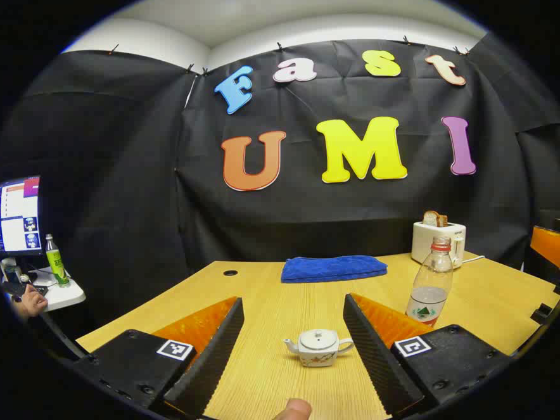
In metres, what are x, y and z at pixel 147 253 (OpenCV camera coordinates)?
(-0.579, 0.205, 0.725)

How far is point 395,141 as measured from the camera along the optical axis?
680mm

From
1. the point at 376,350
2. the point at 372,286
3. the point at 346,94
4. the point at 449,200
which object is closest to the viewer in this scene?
the point at 376,350

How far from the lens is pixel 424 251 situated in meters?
0.544

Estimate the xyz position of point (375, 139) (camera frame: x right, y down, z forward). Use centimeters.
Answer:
(38.0, -32.8, 70.4)

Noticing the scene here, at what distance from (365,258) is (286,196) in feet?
1.318

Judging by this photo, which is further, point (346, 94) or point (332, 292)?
point (346, 94)

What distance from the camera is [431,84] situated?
1.979 ft

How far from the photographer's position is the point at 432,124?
621 millimetres

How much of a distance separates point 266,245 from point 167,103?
3.273 ft

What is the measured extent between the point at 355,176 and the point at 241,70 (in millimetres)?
969

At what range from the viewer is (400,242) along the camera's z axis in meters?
0.698

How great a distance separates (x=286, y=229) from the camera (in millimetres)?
786

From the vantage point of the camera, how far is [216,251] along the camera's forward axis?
2.887ft

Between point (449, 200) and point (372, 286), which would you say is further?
point (449, 200)

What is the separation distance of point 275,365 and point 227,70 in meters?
1.485

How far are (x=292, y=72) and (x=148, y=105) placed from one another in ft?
2.490

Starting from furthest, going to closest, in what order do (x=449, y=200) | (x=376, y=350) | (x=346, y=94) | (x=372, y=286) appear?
(x=346, y=94) > (x=449, y=200) > (x=372, y=286) > (x=376, y=350)

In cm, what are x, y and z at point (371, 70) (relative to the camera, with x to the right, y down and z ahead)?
(43.7, -80.5, 70.4)

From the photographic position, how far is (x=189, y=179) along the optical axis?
88.8 centimetres

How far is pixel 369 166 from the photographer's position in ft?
2.349

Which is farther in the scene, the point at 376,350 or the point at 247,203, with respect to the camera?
the point at 247,203

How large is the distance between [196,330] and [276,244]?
0.726m
